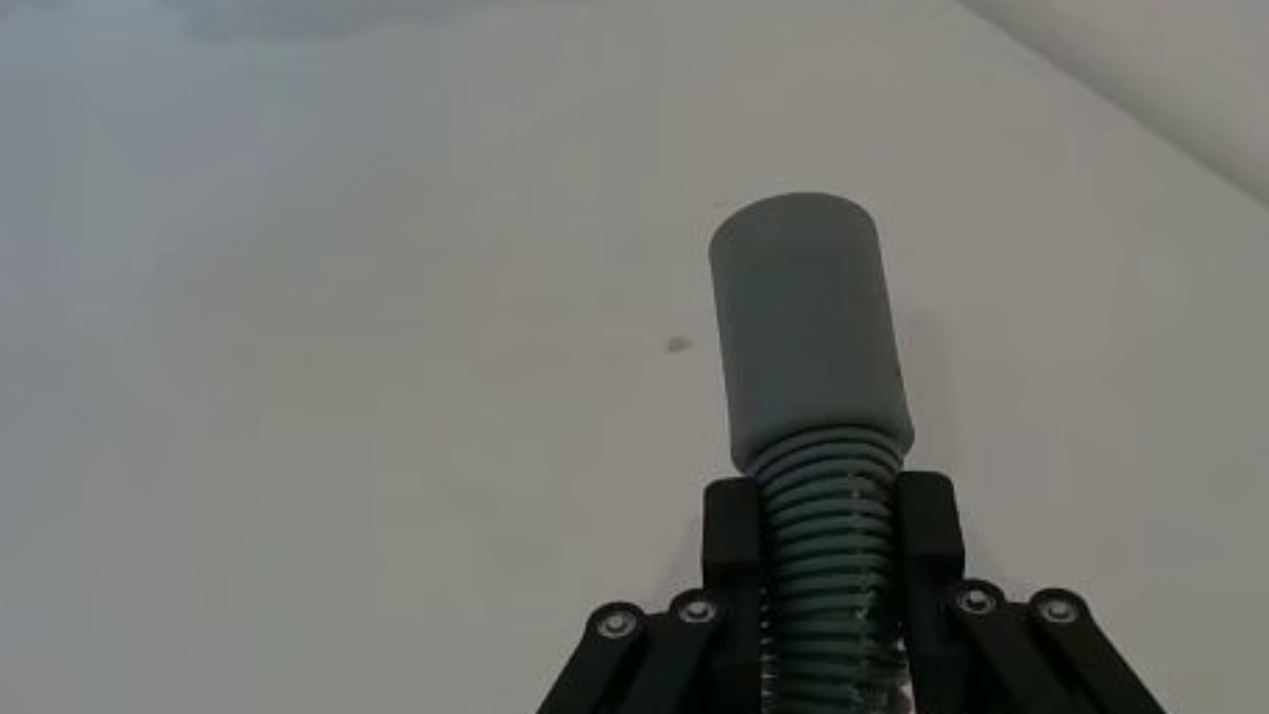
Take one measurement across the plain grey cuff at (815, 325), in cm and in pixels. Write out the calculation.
Real size ≈ 2.8 cm
Edges: (720, 337), (891, 316)
Size in the image = √((891 − 720)² + (337 − 316)²) = 172 px
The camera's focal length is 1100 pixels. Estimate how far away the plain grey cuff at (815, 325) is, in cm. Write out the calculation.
Depth = focal length × real size / size in the image = 1100 × 2.8 / 172 = 17.9 cm
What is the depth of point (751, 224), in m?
0.178
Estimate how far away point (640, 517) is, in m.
0.236
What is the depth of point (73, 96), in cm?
28.6
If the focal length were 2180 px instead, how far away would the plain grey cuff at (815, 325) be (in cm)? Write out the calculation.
Depth = focal length × real size / size in the image = 2180 × 2.8 / 172 = 35.5 cm
